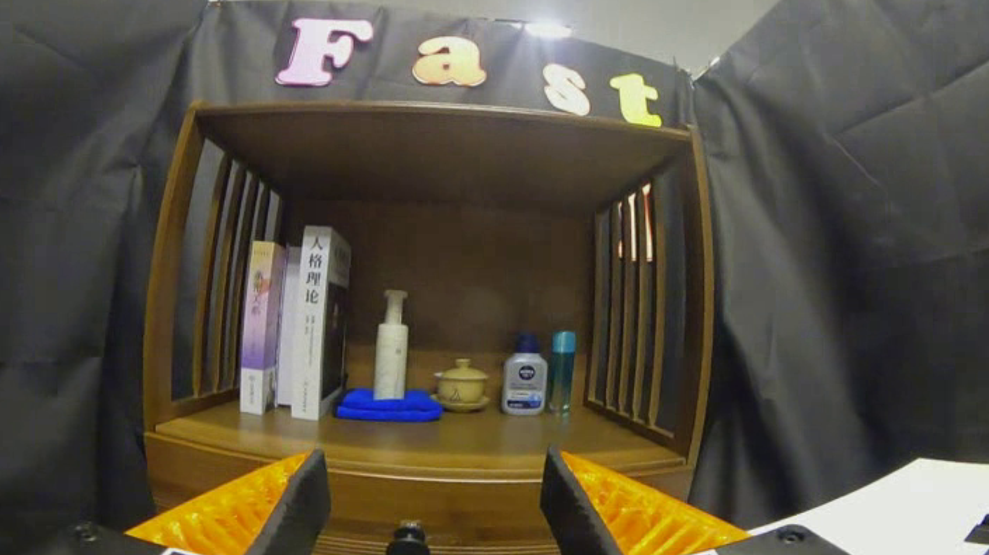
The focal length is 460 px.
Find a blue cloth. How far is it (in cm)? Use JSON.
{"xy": [417, 408], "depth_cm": 56.7}
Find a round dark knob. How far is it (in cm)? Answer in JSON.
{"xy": [411, 552], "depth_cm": 31.2}
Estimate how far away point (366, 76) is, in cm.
129.4
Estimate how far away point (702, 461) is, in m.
1.030
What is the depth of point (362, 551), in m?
0.343
